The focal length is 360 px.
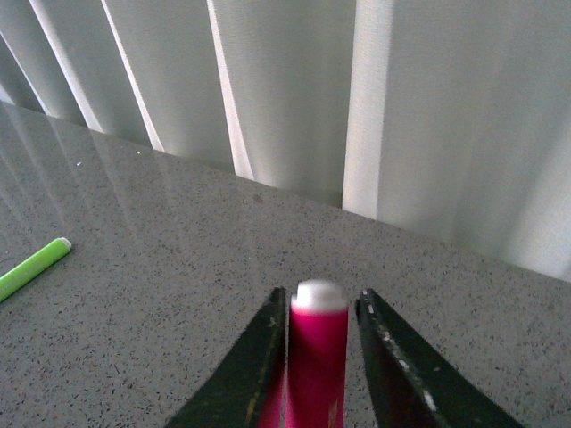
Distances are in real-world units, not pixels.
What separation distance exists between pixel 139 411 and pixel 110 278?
0.13 m

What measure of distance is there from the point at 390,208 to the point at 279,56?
17.2 centimetres

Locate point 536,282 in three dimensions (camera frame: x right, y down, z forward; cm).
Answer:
(19.3, 4.9, 27.1)

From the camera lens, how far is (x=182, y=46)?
1.238 ft

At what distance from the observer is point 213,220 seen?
0.36 metres

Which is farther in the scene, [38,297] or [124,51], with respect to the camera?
[124,51]

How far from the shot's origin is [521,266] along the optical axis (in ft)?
0.99

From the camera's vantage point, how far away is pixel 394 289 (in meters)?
0.28

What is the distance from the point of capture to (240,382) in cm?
6.4

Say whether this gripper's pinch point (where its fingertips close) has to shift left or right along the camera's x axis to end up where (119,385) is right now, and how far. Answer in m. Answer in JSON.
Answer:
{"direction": "left", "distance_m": 0.115}

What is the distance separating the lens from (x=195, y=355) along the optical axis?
0.24m

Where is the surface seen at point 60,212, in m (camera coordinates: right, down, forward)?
(-0.246, -0.006, 0.384)

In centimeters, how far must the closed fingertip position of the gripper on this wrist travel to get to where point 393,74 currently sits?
20.0

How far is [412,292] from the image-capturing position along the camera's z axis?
0.895 feet

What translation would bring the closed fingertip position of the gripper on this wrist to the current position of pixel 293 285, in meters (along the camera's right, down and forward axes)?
(-0.001, 0.032, 0.186)

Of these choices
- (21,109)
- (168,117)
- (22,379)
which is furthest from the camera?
(21,109)

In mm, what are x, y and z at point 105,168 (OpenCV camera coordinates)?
(-230, -63, 451)

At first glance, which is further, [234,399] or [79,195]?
[79,195]

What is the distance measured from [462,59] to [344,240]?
0.17m

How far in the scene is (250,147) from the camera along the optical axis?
0.38m

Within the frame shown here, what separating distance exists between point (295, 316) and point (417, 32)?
0.722 ft

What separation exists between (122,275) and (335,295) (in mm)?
267

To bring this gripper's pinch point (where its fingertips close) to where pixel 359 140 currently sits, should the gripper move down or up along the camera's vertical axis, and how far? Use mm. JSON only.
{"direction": "up", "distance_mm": 88}

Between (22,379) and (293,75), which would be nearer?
(22,379)

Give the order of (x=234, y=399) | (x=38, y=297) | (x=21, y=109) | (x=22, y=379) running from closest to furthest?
(x=234, y=399), (x=22, y=379), (x=38, y=297), (x=21, y=109)

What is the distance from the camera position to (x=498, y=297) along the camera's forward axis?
0.860 ft

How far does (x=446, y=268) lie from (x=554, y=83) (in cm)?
15.4
